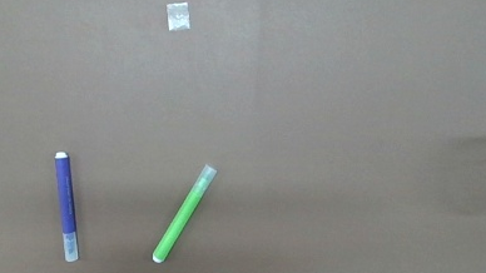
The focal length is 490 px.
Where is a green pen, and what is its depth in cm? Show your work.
Position in the image: (193, 198)
Opposite edges: (155, 262), (212, 166)
Apparent size = sqrt((212 - 155)^2 + (262 - 166)^2) = 112 px
Actual size: about 13.5 cm
Distance from the camera = focal length * actual size / apparent size = 490 * 13.5 / 112 = 59.1 cm
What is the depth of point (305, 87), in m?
0.555
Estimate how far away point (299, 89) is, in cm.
55.5
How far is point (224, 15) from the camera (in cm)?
54.7
